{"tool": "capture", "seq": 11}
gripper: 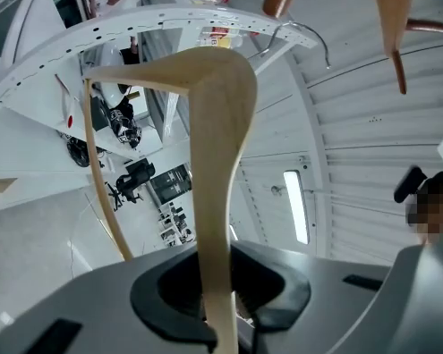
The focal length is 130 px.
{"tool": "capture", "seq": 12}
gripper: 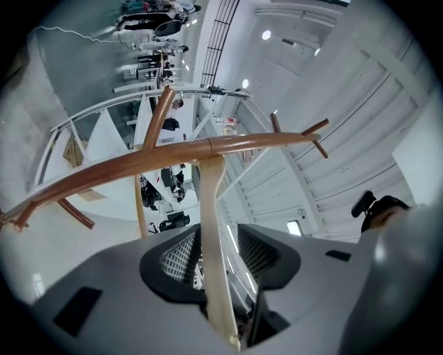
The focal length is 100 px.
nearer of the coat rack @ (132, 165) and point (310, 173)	the coat rack @ (132, 165)
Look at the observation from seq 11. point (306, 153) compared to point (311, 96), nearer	point (311, 96)
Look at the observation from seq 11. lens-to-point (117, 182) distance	2.2 m
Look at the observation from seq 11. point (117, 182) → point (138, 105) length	2.9 m
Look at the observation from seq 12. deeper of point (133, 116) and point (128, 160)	point (133, 116)
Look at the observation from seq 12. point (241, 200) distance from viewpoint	3.2 m
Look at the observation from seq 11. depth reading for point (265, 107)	1.8 m
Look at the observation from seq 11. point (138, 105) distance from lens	3.7 m
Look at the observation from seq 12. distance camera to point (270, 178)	2.1 m
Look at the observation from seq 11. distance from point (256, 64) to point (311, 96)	1.1 m
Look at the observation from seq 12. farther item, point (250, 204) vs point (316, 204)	point (250, 204)
